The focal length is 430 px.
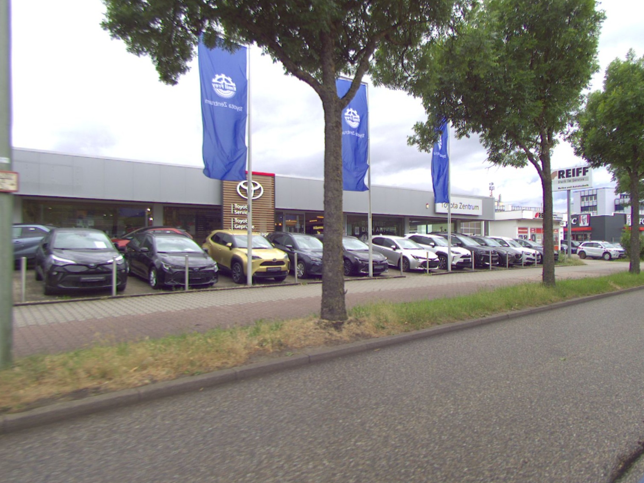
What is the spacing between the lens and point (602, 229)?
65.6 metres

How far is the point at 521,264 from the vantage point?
23.5m

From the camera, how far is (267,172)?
19484 millimetres

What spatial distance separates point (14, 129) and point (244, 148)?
832 cm

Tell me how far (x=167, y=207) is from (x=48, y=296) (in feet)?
37.2

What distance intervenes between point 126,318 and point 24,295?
3332 millimetres

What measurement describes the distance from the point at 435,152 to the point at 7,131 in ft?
52.8

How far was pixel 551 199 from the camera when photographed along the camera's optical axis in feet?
37.9

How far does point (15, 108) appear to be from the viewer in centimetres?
441

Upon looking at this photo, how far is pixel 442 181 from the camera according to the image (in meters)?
18.3

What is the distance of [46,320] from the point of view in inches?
295

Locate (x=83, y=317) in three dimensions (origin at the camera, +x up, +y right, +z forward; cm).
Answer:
(-131, -424, 772)

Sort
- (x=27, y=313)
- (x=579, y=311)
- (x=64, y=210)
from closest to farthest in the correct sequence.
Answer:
(x=27, y=313) → (x=579, y=311) → (x=64, y=210)

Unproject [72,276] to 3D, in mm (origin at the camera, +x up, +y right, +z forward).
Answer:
(-792, -5784, 10078)

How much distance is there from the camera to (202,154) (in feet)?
38.4

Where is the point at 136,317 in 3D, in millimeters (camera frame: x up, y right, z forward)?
(-1316, -3332, 7771)

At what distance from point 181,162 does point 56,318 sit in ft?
36.3

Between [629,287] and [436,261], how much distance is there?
7125 mm

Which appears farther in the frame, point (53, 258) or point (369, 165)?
point (369, 165)

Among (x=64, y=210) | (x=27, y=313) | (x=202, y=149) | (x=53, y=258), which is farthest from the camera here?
(x=64, y=210)

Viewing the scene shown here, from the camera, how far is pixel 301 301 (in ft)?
32.5

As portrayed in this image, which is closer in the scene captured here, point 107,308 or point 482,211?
point 107,308

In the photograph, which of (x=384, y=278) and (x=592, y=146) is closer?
(x=384, y=278)
